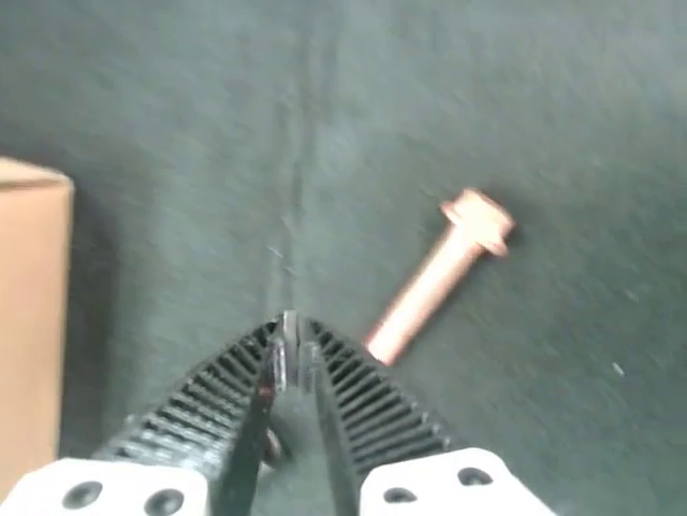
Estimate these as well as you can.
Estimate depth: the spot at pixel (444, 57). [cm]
Approximately 12.4 cm.

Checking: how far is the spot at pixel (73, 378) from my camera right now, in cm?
Approximately 16.2 cm.

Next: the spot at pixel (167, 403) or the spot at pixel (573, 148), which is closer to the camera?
The spot at pixel (167, 403).

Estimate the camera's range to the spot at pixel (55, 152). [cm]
Approximately 14.0 cm.

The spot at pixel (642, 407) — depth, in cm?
Approximately 14.0 cm.

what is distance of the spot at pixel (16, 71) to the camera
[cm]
Approximately 13.4 cm.

